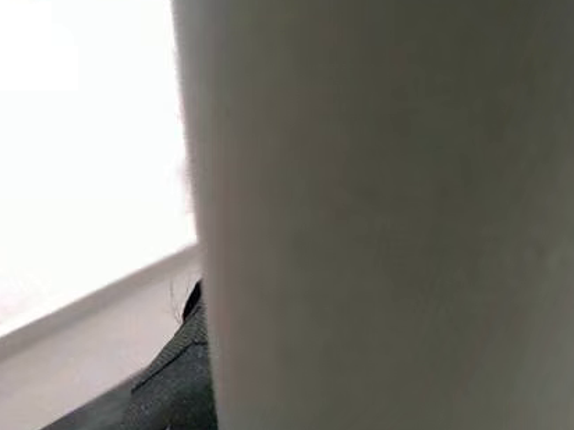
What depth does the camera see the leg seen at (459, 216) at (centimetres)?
4.5 centimetres
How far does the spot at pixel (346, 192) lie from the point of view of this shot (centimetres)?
4.7 centimetres
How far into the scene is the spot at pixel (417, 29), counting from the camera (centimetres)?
4.1 centimetres
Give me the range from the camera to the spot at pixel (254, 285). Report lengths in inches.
2.2 inches
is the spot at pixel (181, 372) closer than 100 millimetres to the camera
yes
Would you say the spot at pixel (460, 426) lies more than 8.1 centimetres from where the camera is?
no
